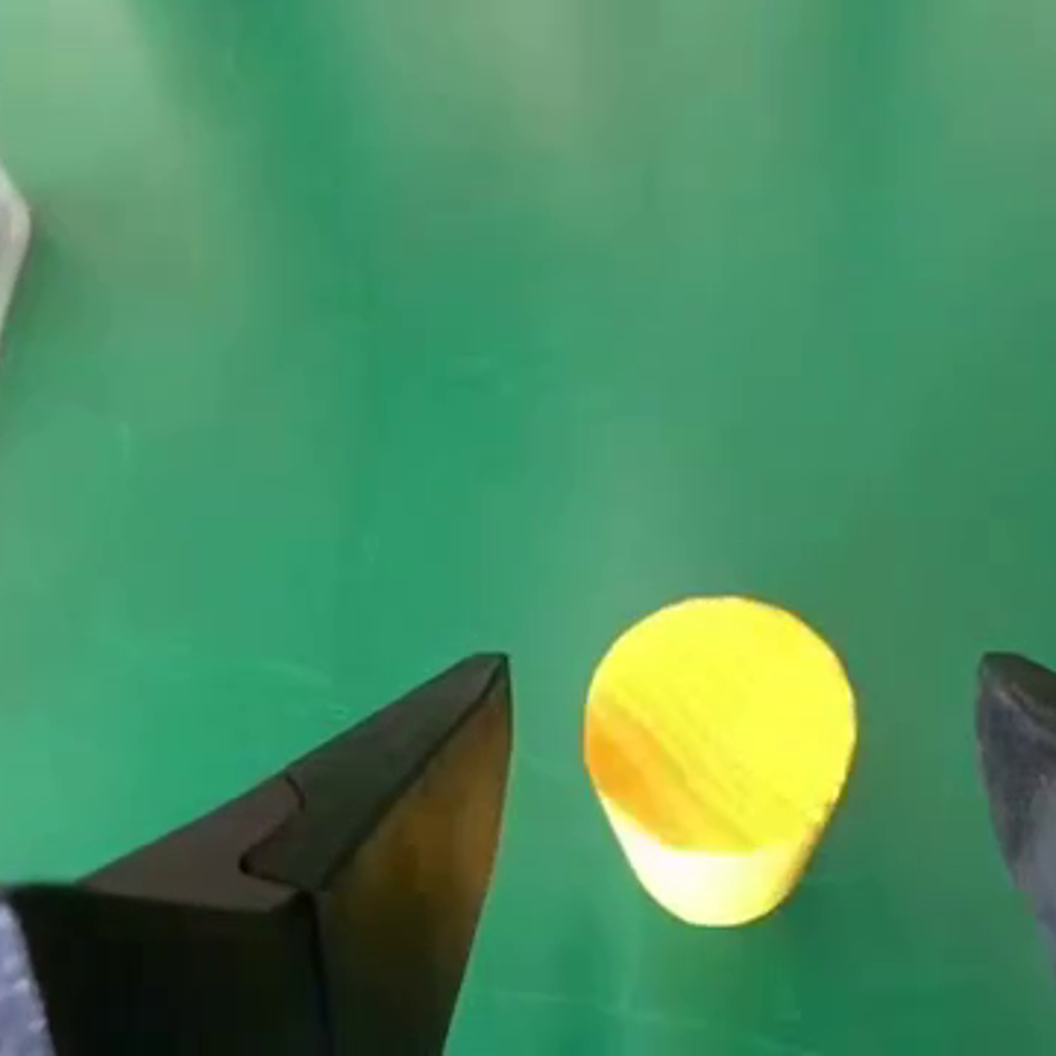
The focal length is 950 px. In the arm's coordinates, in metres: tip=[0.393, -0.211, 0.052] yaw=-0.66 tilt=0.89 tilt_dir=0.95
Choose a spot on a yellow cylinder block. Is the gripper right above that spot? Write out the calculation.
Yellow cylinder block: pixel (720, 755)
Where the gripper would land: (754, 701)
Offset right in the image ~ -0.004 m
Offset up in the image ~ -0.009 m
Image right, in the arm's axes = (cos(yaw), sin(yaw)) = (cos(-0.66), sin(-0.66)) = (0.790, -0.613)
Image up, in the arm's axes = (-sin(yaw), cos(yaw)) = (0.613, 0.790)
Move = offset right * image right + offset up * image up = -0.004 * (0.790, -0.613) + (-0.009) * (0.613, 0.790) = (-0.009, -0.005) m
New position = tip + move = (0.393, -0.211) + (-0.009, -0.005) = (0.384, -0.216) m
Distance to move = sqrt((-0.009)**2 + (-0.005)**2) = 0.010 m
Lined up (within 0.02 m)? 0.010 < 0.02, so yes
